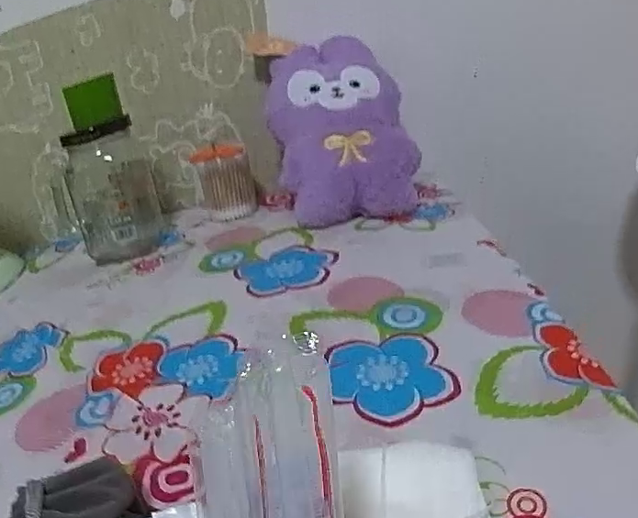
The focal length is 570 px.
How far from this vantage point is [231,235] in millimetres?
560

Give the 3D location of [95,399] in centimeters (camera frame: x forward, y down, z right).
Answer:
(32.8, 8.3, -14.1)

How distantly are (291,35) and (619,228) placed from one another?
506 millimetres

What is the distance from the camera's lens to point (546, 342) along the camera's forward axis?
1.051 feet

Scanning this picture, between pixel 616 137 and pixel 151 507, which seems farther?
pixel 616 137

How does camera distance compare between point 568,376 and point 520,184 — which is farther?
point 520,184

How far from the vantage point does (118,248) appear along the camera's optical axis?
1.784 feet

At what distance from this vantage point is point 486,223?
28.42 inches

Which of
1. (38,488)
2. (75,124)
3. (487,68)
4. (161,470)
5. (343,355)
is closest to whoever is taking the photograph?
(38,488)

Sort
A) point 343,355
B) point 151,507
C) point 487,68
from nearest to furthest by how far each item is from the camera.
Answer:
1. point 151,507
2. point 343,355
3. point 487,68

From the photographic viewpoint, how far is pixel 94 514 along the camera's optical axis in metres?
0.193

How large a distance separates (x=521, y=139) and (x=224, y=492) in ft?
2.160

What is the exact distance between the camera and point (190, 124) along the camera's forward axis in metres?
0.651

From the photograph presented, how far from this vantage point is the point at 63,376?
1.185 feet

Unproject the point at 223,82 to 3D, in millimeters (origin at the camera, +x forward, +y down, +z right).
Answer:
(636, -212, -107)

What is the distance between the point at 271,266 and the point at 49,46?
1.338 ft

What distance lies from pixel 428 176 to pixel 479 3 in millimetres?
230

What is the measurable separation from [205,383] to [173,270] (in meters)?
0.198

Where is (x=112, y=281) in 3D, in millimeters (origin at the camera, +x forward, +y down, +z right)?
(505, 15, -191)

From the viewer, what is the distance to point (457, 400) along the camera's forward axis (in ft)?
0.922

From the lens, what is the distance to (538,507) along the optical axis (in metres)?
0.207

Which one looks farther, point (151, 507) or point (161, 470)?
point (161, 470)

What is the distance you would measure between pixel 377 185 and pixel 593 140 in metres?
0.353
